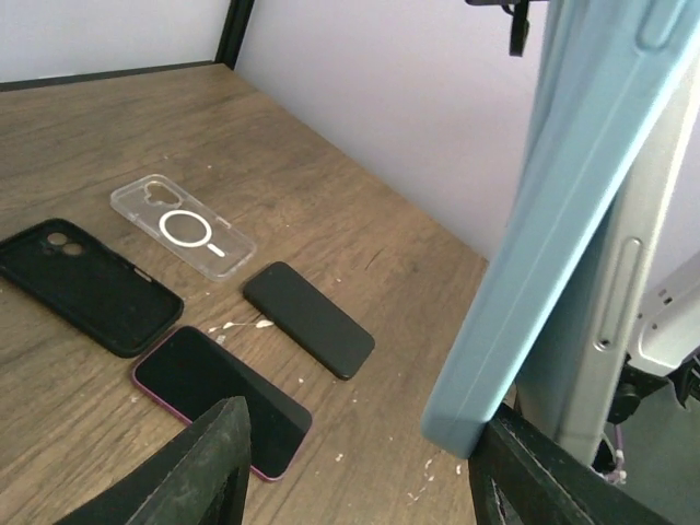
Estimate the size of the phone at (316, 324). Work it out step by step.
True size: about 14.6 cm
Edge pixels: (258, 275), (362, 363)
Size in the image = sqrt((362 - 258)^2 + (363 - 275)^2) = 136 px
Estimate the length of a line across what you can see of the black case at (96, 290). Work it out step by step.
True size: about 15.6 cm
Edge pixels: (16, 234), (160, 335)
Size in the image = sqrt((160 - 16)^2 + (335 - 234)^2) = 176 px
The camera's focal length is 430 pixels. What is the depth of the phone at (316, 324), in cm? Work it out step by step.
Distance from the camera = focal length * true size / size in the image = 430 * 14.6 / 136 = 46.2 cm
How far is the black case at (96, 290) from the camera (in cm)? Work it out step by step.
Distance from the camera = focal length * true size / size in the image = 430 * 15.6 / 176 = 38.1 cm
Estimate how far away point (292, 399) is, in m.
0.384
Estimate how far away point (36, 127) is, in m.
0.476
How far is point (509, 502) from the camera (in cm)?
7.2
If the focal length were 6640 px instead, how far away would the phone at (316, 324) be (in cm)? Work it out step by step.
Distance from the camera = focal length * true size / size in the image = 6640 * 14.6 / 136 = 712.8 cm
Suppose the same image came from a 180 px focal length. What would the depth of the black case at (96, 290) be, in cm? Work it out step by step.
Distance from the camera = focal length * true size / size in the image = 180 * 15.6 / 176 = 16.0 cm
